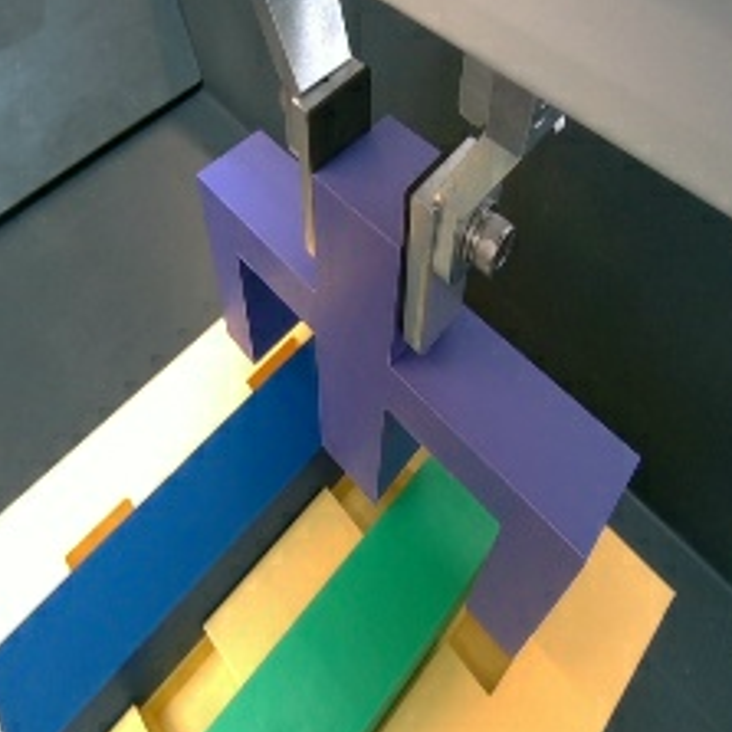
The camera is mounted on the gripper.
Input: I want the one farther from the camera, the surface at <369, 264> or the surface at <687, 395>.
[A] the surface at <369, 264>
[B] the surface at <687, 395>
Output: [B]
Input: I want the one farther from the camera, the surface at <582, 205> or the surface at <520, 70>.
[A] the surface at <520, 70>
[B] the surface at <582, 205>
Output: [B]
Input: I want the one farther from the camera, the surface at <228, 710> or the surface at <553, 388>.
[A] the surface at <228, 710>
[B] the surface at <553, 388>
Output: [A]
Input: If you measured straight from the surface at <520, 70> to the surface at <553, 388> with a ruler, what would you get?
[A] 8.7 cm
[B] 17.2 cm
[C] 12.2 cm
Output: [A]
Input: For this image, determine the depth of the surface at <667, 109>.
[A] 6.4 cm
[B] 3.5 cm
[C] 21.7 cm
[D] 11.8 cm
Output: [A]
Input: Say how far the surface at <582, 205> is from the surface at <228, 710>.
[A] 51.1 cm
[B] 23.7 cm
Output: [B]
